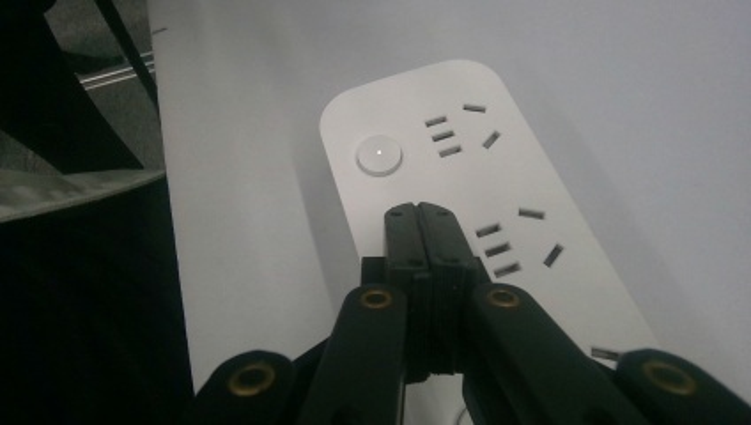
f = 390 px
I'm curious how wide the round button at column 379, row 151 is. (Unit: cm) Around 1.4 cm, I'd say.
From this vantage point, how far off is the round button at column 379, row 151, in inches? Close to 5.0 in.
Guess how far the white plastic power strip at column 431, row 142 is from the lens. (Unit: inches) Maybe 5.1 in.
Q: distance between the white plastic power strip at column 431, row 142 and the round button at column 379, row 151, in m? 0.018 m or so.
